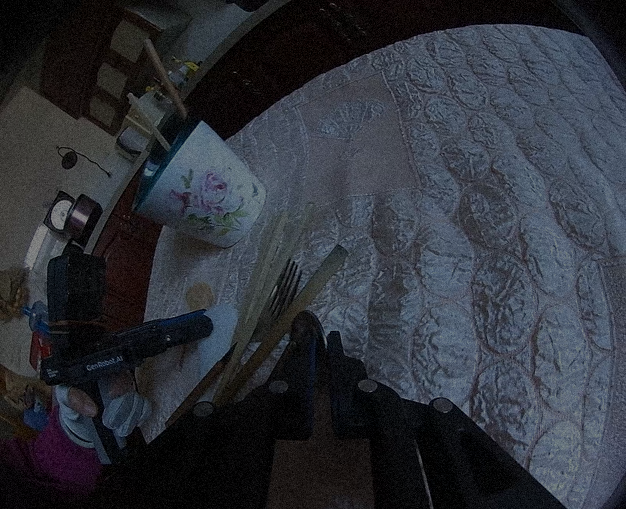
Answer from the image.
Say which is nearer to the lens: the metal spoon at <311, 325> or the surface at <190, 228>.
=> The metal spoon at <311, 325>, I think.
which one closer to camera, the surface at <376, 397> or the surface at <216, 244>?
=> The surface at <376, 397> sits closer.
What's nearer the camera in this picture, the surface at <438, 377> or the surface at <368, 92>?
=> Closer: the surface at <438, 377>
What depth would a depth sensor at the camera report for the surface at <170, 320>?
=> 7.1 inches.
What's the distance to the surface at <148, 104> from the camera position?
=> Close to 35.8 inches.
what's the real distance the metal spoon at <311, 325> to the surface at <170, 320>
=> roughly 5.3 inches
